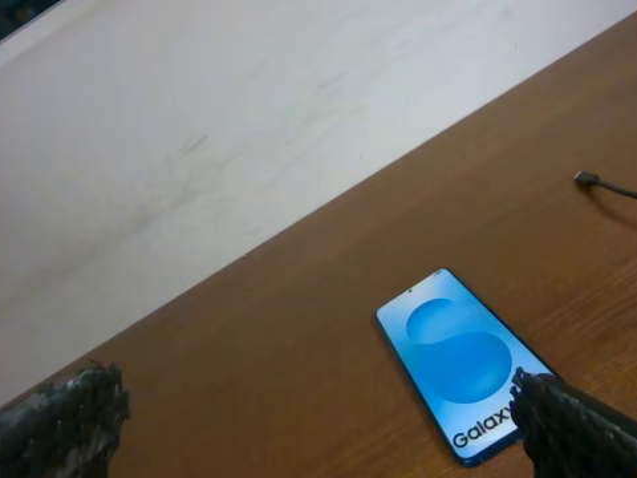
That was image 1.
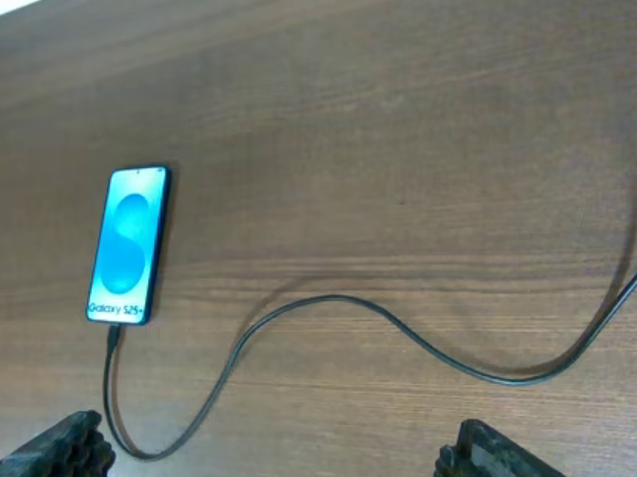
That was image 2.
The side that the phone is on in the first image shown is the right.
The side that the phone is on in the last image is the left.
